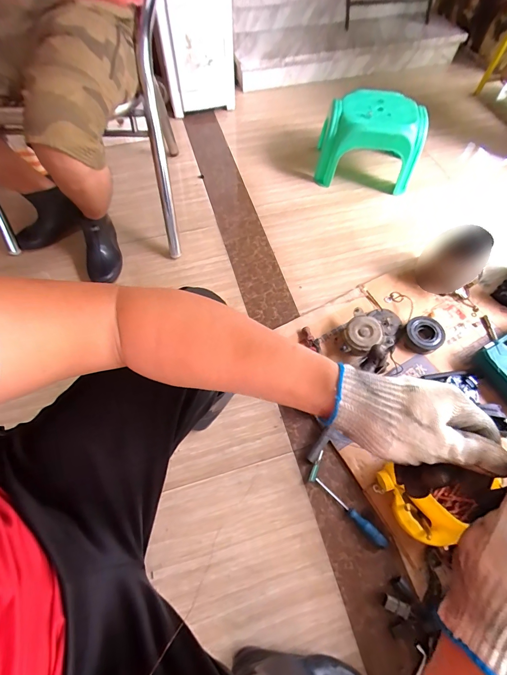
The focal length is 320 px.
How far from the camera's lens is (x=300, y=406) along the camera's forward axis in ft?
0.92

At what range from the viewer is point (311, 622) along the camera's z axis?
637 mm

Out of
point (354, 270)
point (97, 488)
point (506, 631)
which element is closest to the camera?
point (506, 631)

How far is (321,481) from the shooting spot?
0.75 meters

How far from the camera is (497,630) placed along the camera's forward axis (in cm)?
18.0

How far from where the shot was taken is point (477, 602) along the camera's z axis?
190mm

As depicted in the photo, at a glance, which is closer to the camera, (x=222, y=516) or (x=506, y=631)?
(x=506, y=631)

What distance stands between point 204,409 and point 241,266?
2.317ft

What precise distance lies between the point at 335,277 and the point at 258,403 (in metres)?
0.51

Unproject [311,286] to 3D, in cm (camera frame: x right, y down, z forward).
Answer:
(19.0, -16.7, 104.0)

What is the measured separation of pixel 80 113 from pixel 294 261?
2.292ft

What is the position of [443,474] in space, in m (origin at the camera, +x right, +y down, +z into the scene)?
(0.148, 0.107, 0.246)

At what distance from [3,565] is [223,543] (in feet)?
1.60

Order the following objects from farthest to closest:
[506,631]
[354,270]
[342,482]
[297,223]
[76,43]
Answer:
1. [297,223]
2. [354,270]
3. [342,482]
4. [76,43]
5. [506,631]

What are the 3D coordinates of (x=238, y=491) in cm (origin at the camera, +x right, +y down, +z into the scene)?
(-3.4, 35.9, 73.9)

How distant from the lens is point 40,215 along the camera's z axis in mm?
947

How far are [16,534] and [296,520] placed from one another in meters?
0.55

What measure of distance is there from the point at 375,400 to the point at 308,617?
652 millimetres

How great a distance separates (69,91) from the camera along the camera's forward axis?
54.1cm

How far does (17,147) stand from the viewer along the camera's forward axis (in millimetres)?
1006

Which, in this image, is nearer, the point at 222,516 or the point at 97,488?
the point at 97,488

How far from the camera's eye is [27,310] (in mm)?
228

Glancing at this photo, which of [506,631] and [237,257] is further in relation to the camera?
[237,257]
